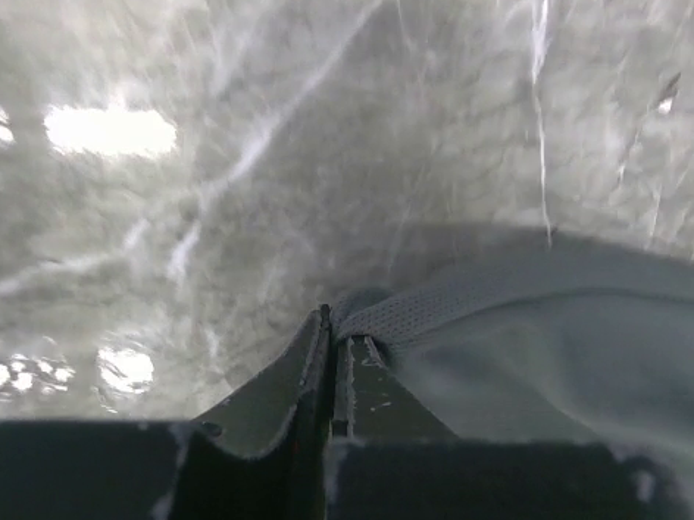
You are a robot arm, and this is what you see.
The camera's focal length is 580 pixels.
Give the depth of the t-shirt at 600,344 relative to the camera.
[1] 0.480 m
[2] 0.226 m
2
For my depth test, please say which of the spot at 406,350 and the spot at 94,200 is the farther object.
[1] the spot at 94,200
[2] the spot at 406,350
2
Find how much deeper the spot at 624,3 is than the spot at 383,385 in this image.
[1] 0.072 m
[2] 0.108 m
2
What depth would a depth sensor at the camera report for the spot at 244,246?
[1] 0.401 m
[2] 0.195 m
2
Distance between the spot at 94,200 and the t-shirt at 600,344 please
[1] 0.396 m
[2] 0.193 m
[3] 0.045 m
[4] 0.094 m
2
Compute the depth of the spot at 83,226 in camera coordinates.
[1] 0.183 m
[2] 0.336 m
1
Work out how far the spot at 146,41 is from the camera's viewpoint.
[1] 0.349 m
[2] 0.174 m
2
